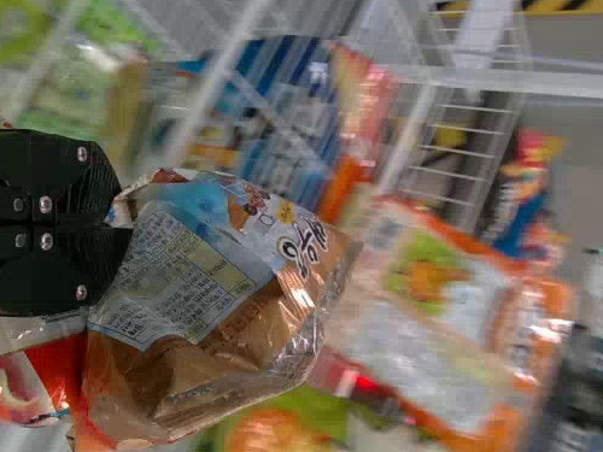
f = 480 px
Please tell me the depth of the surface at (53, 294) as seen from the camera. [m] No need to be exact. 0.13 metres
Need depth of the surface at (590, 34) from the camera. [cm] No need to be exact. 174 centimetres
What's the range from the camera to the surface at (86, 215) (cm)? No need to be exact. 14 centimetres
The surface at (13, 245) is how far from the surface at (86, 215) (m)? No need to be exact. 0.03 metres
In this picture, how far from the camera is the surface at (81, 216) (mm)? 138 millimetres
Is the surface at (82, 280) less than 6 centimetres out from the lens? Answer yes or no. no
